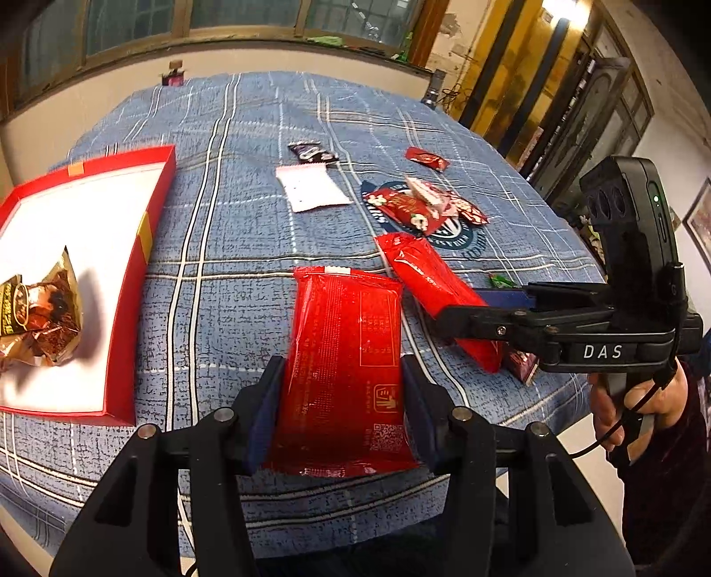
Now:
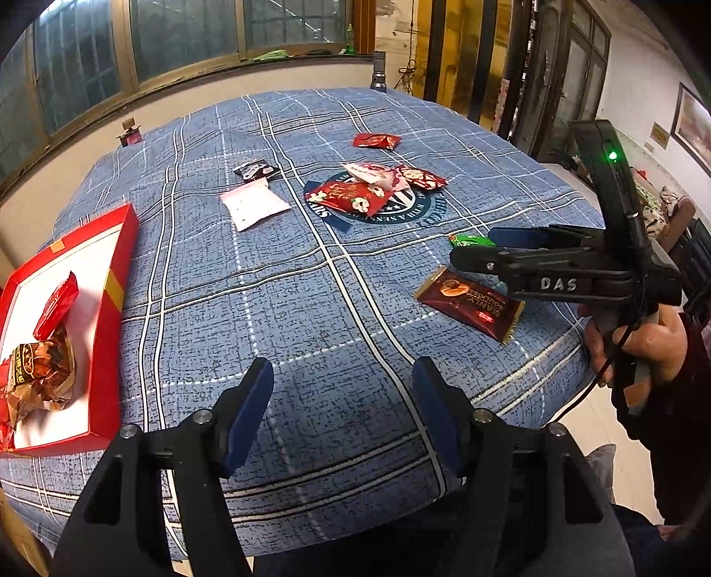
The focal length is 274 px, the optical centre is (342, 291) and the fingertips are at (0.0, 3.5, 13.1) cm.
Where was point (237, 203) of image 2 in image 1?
[295, 182]
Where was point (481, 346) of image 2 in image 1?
[508, 380]
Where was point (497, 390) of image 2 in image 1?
[516, 421]
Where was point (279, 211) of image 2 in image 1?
[338, 203]
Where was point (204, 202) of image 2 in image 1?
[257, 168]
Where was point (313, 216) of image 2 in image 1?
[371, 219]
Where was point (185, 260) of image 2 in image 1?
[231, 226]
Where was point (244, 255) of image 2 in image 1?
[300, 239]
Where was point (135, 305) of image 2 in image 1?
[165, 261]
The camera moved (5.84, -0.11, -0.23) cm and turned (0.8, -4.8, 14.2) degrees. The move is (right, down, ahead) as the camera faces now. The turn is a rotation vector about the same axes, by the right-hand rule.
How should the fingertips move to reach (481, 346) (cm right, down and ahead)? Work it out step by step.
Same point in image 1: (508, 380)
Lens distortion: too large to triangulate
Depth ~ 15.7 cm
Right of the camera ~ 8.9 cm
Down from the camera ~ 3.5 cm
Offset = (right, down, depth) - fingertips = (8.9, 3.5, 15.7) - (0.0, 3.5, 13.1) = (8.9, 0.0, 2.6) cm
Between the fingers? no
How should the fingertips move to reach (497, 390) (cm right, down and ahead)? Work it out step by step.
Same point in image 1: (516, 421)
Lens distortion: too large to triangulate
Depth ~ 13.6 cm
Right of the camera ~ 9.2 cm
Down from the camera ~ 5.9 cm
Offset = (right, down, depth) - fingertips = (9.2, 5.9, 13.6) - (0.0, 3.5, 13.1) = (9.2, 2.4, 0.5) cm
Between the fingers? no
